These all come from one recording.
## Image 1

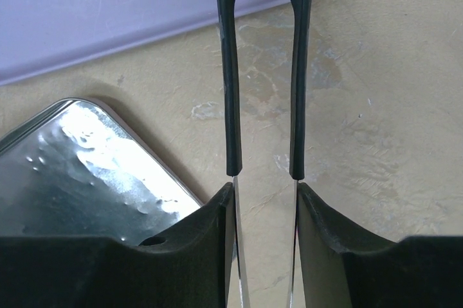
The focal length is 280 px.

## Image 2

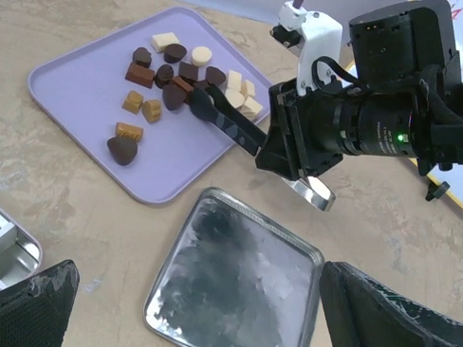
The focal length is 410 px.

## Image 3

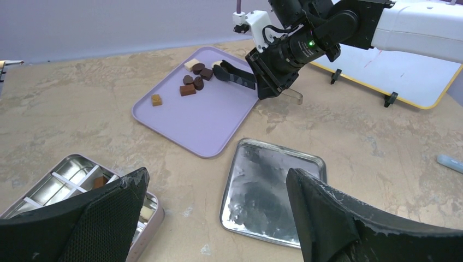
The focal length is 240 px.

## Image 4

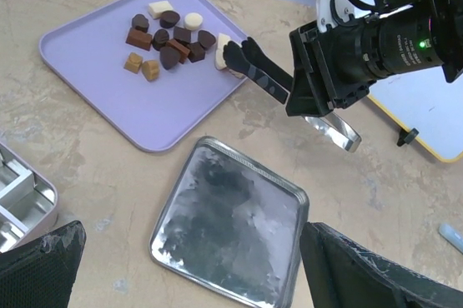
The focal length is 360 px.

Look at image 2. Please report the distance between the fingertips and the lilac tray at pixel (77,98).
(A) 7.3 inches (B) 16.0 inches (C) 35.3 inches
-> (B) 16.0 inches
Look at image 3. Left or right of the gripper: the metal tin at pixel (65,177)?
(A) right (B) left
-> (B) left
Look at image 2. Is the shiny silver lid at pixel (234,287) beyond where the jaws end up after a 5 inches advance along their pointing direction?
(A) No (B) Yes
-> (B) Yes
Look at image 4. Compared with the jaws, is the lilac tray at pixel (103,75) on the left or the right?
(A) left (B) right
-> (A) left
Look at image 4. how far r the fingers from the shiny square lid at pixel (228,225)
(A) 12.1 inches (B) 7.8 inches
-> (A) 12.1 inches
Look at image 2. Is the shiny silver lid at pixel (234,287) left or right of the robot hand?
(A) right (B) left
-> (A) right
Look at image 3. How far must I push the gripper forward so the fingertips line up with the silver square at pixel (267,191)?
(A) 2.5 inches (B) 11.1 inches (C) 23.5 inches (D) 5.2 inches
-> (D) 5.2 inches
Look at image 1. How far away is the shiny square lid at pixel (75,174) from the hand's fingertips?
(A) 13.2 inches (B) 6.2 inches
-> (B) 6.2 inches
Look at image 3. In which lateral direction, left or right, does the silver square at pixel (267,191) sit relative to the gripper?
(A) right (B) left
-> (A) right
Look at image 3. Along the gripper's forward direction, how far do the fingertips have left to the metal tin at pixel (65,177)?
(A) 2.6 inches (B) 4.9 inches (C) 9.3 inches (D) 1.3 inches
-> (B) 4.9 inches
